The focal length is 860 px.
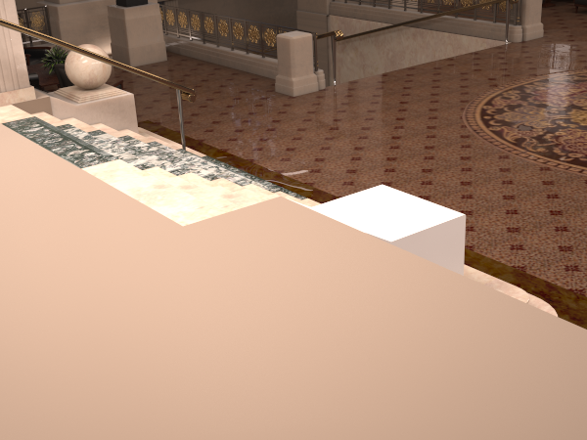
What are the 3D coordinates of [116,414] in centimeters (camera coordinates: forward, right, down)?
(354, -74, 81)

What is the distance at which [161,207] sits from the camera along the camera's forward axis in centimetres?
574

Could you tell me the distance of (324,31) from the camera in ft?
61.1

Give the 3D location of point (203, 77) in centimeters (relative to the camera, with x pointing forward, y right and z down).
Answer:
(1362, -142, -223)

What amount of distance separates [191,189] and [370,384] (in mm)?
3142

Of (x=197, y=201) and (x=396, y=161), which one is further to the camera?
(x=396, y=161)

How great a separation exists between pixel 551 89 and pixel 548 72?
94cm

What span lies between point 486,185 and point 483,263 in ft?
5.94

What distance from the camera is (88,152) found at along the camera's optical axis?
699 cm

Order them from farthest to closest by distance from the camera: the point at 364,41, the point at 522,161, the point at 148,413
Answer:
the point at 364,41
the point at 522,161
the point at 148,413

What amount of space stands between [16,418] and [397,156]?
658 centimetres

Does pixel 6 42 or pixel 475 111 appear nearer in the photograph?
pixel 6 42

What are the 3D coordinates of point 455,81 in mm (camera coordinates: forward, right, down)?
(12505, 2305, -1966)

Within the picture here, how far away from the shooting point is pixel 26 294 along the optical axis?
462 centimetres

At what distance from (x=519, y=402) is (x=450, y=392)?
28 centimetres

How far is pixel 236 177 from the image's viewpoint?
25.6ft

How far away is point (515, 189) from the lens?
8.43 meters

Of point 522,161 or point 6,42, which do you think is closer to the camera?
point 6,42

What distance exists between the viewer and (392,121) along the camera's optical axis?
10.8m

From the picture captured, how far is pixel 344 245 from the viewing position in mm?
5016

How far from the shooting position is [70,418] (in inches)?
139

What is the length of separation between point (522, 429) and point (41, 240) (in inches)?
128

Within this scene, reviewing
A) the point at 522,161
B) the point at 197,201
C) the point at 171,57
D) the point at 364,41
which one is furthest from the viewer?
the point at 364,41
